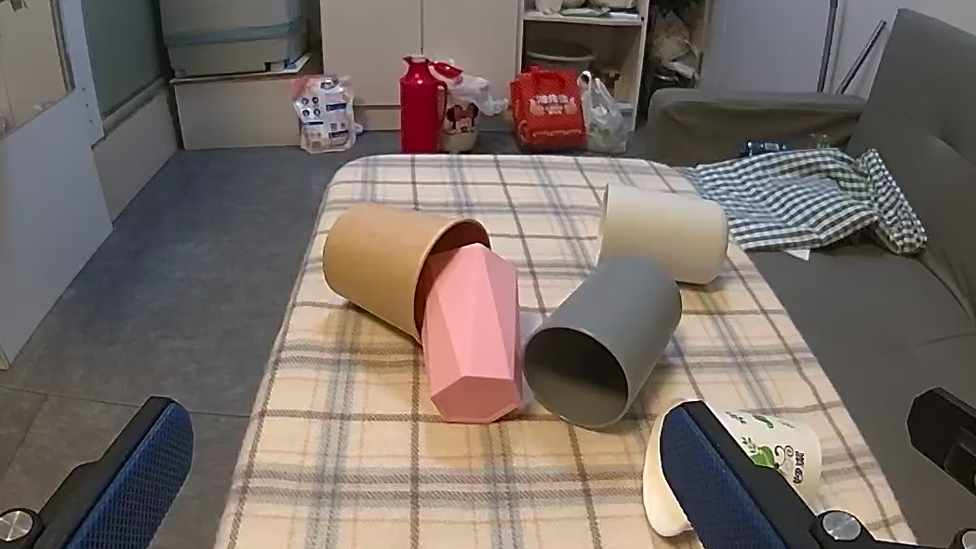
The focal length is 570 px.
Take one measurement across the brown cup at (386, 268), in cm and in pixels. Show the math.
Real span: about 8.1 cm
Opposite edges: (358, 309), (426, 212)
Span in pixels = sqrt((426 - 358)^2 + (309 - 212)^2) = 118 px
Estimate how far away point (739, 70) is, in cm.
178.2
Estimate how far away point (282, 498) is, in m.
0.279
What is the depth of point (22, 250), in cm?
108.7
